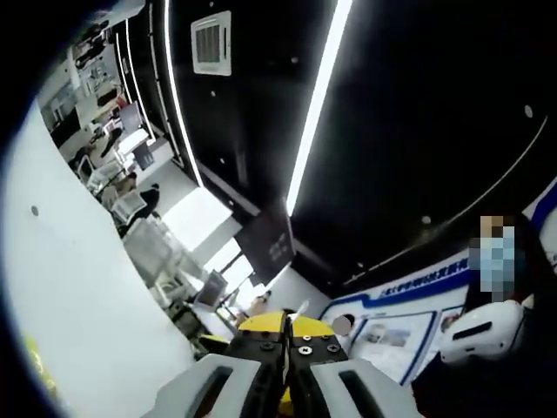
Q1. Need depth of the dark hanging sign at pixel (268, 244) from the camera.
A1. Its depth is about 106.1 cm.

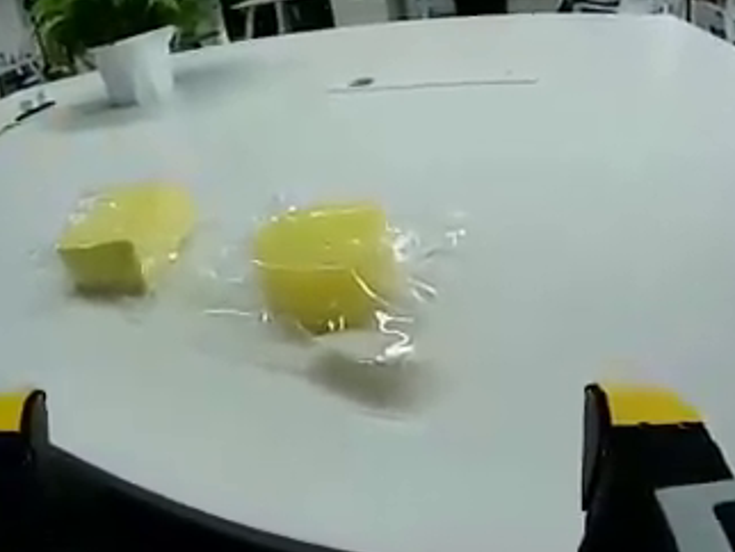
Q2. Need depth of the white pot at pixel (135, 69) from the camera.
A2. Its depth is about 73.4 cm.

